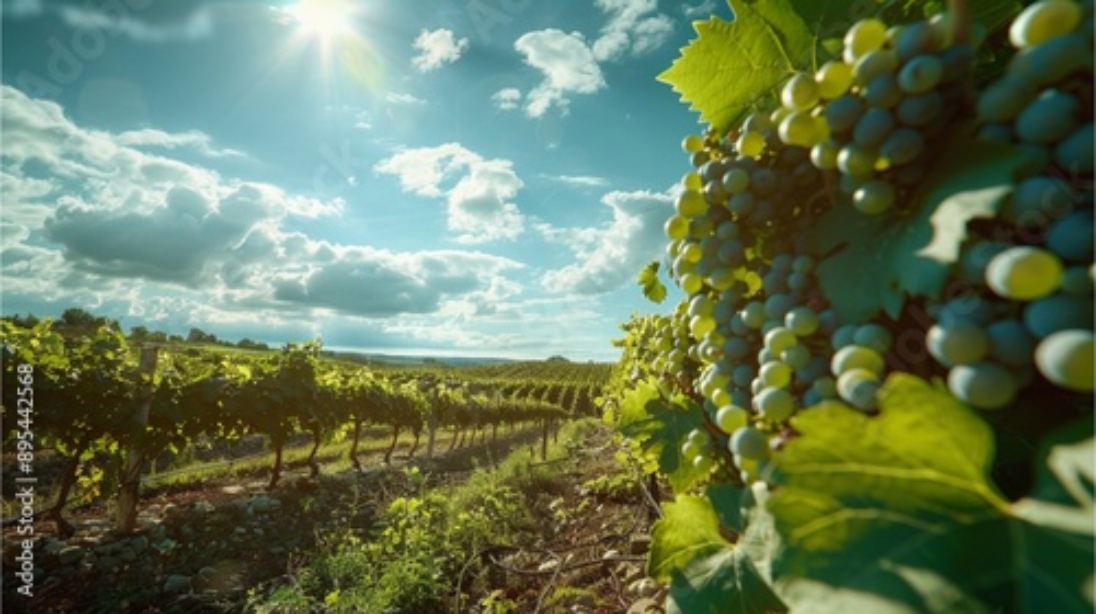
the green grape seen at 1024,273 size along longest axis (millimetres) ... 18
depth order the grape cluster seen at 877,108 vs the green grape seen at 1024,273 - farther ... grape cluster
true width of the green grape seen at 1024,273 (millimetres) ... 13
